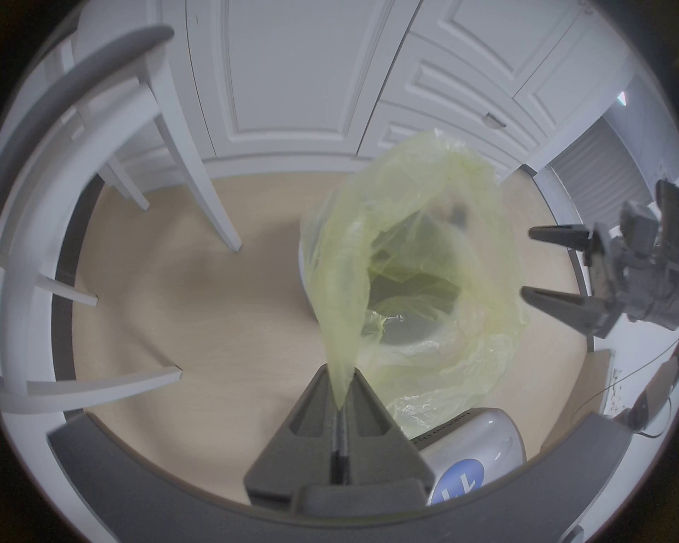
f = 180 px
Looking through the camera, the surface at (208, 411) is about 28.6 cm away.
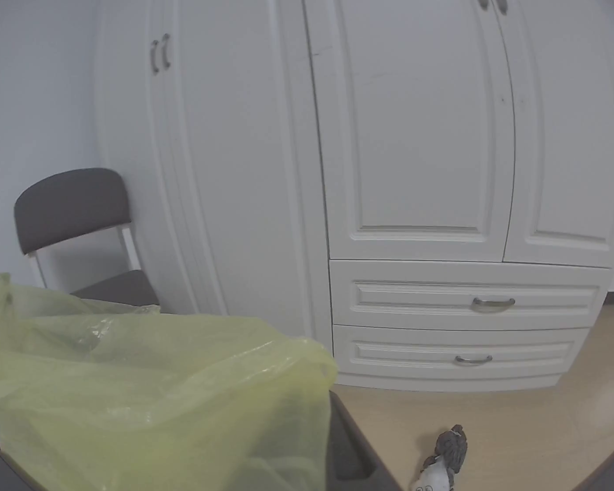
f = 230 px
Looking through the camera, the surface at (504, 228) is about 38.9 cm away.
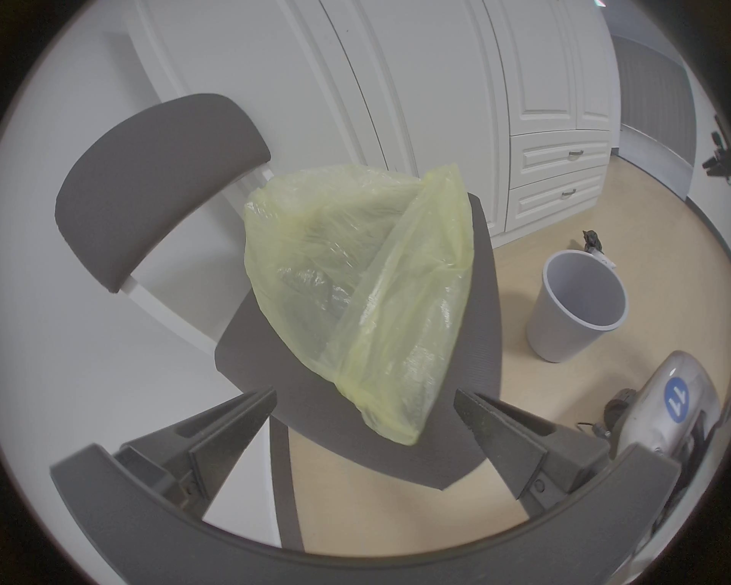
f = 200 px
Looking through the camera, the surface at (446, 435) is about 10.7 cm away.
